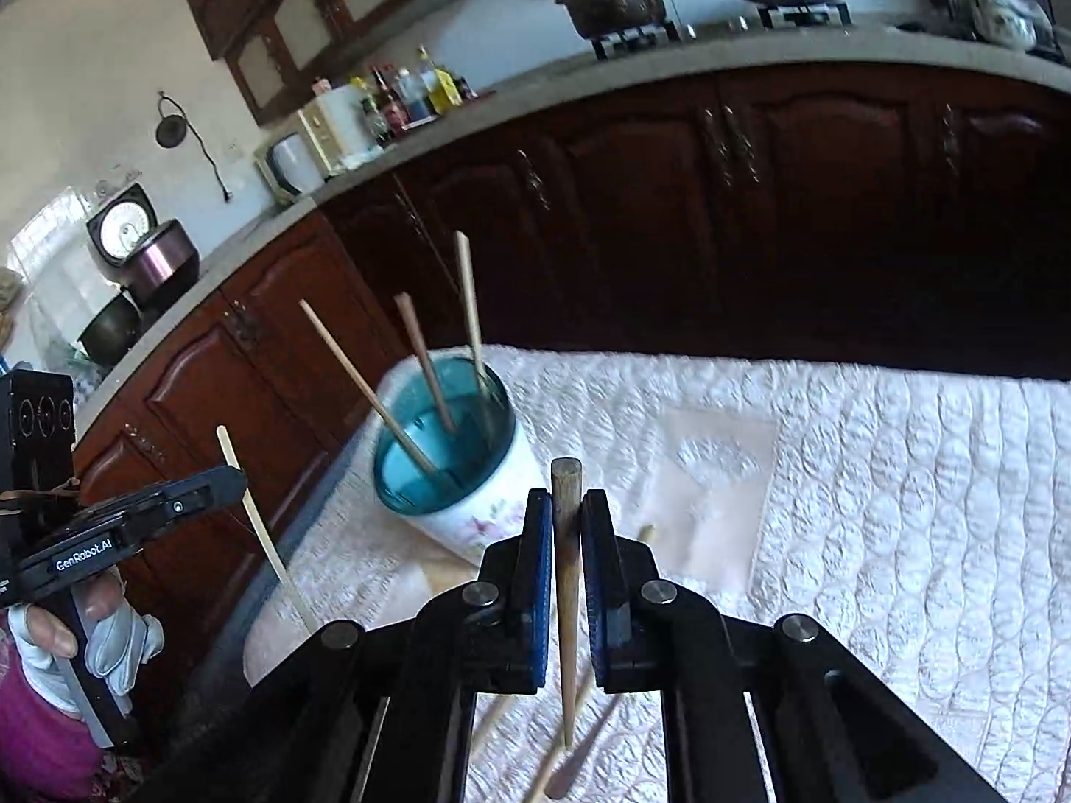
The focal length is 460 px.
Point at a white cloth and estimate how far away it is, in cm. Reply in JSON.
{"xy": [803, 479], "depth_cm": 29.8}
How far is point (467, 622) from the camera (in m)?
0.072
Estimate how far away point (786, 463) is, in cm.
30.8
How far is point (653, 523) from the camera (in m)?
0.337
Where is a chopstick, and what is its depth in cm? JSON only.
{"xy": [410, 320], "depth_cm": 33.2}
